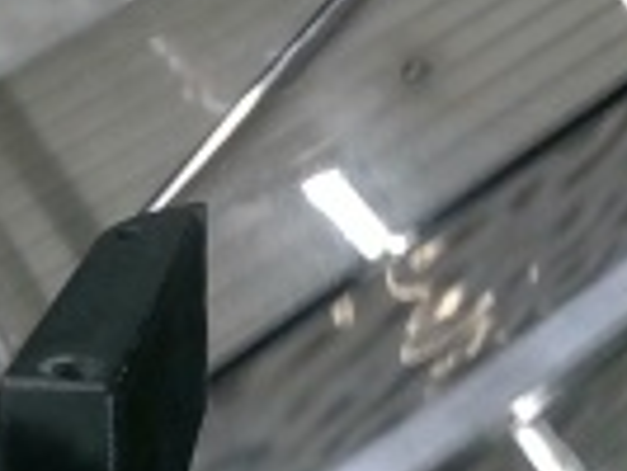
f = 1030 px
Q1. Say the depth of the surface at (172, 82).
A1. 11.0 inches

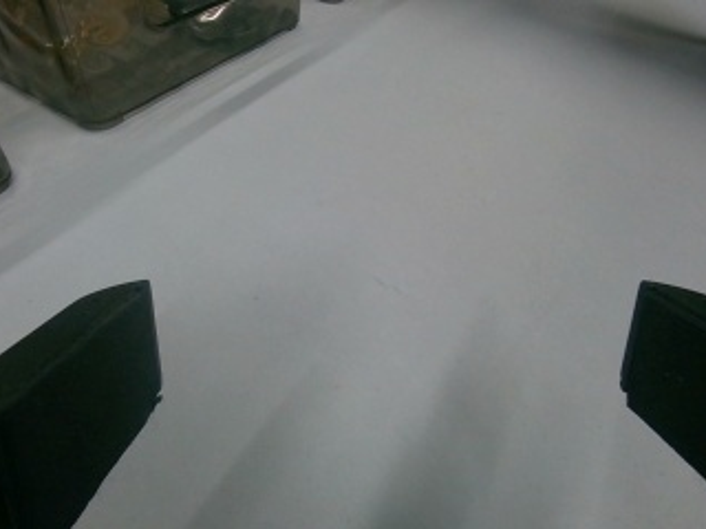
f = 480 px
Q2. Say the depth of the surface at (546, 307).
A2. 6.8 inches

